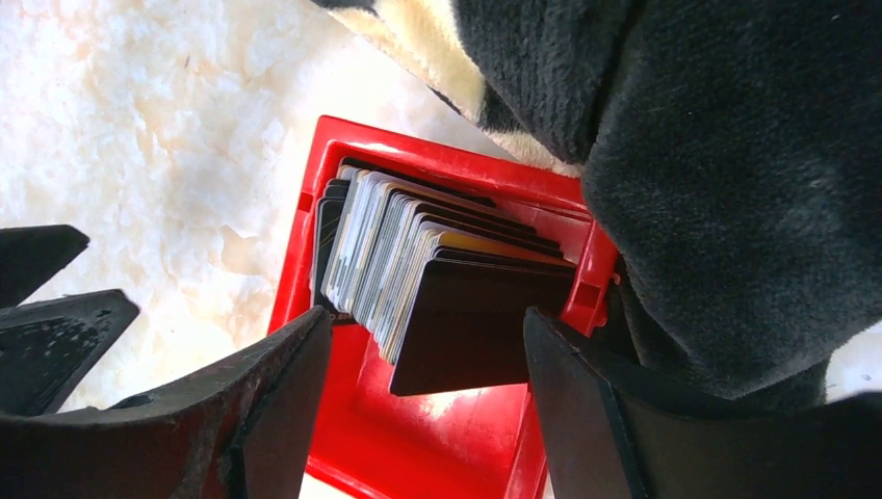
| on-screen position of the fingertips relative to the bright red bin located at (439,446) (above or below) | above |
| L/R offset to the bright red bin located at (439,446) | 0.1in right |
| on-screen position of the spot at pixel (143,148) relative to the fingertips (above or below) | above |
